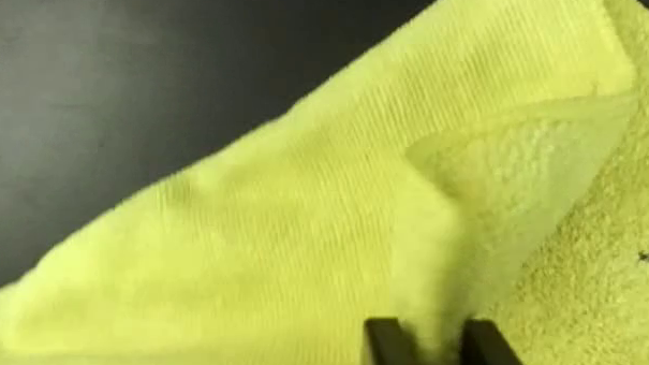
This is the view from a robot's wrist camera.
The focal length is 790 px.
Depth of the yellow towel at (244, 227) from the viewer in m? Roughly is fine. Tell me briefly. 0.26 m.
What's the depth to the surface at (624, 97) in m? Roughly is fine. Tell me briefly. Estimated at 0.22 m.
Depth of the surface at (265, 133) from the viewer in m? Roughly is fine. Tell me briefly. Maybe 0.26 m.
Guess how far the surface at (98, 300) is from the lens. Answer in m. Roughly is fine. Answer in a sentence. That's 0.27 m.
The surface at (194, 176): less than 0.6 m from camera? Answer yes or no. Yes.
the depth at the surface at (39, 288) in m? Roughly is fine. Answer in a sentence. The surface at (39, 288) sits about 0.27 m away.
Can you tell how far the surface at (382, 8) is from the camera in m? Roughly is fine. Tell me briefly. Roughly 0.26 m from the viewpoint.
How far away from the viewer does the surface at (239, 339) sit in m? Roughly is fine. Tell me briefly. Roughly 0.25 m from the viewpoint.
